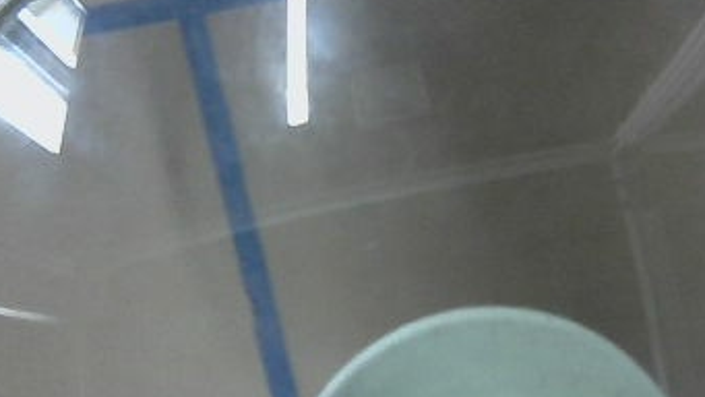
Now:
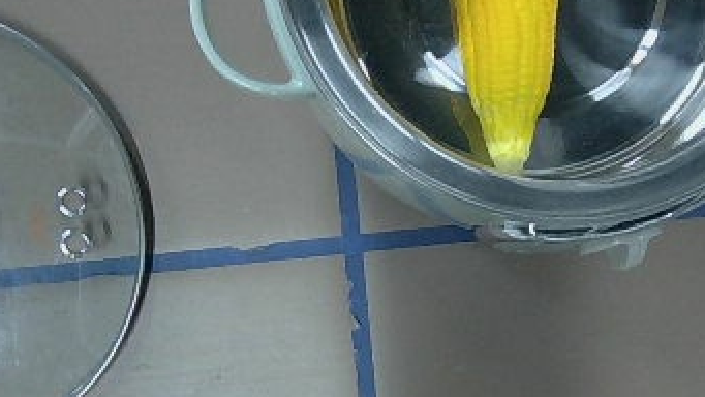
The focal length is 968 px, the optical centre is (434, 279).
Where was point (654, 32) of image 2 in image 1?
out of view
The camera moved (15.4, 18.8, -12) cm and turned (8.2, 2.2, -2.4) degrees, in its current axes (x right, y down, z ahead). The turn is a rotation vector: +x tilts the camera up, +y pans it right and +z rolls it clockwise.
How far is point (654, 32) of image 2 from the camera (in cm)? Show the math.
In image 1: out of view, so can't triangulate
Depth: about 46.9 cm
